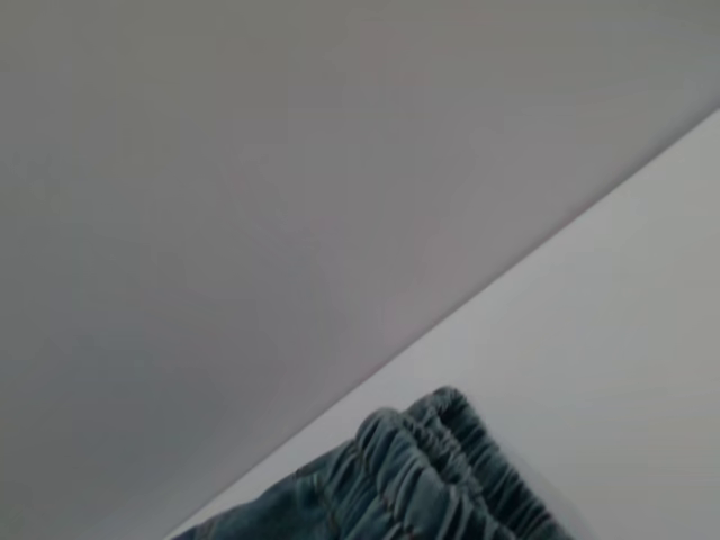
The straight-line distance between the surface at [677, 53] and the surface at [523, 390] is 18.2 centimeters.
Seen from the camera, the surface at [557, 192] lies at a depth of 35.7 centimeters.
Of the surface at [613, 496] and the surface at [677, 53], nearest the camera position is the surface at [613, 496].
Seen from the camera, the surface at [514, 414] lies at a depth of 29.1 centimeters.
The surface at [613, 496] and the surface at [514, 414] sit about 6.3 centimeters from each other.
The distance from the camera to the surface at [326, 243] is 34.1 centimeters.
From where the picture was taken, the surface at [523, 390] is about 29.7 centimeters away.
